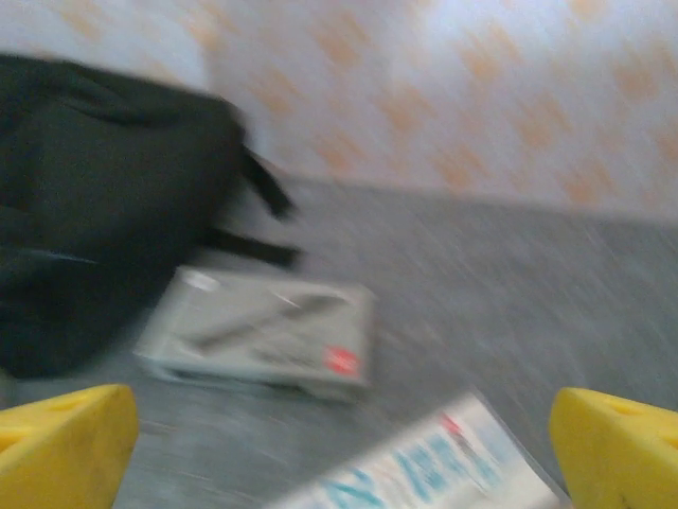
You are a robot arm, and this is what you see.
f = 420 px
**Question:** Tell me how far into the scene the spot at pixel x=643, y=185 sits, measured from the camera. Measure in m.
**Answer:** 0.449

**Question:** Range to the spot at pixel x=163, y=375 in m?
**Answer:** 0.295

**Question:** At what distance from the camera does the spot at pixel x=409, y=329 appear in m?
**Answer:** 0.346

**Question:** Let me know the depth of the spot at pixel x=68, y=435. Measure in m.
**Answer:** 0.073

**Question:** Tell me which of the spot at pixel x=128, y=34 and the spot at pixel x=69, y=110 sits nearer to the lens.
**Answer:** spot at pixel x=69, y=110

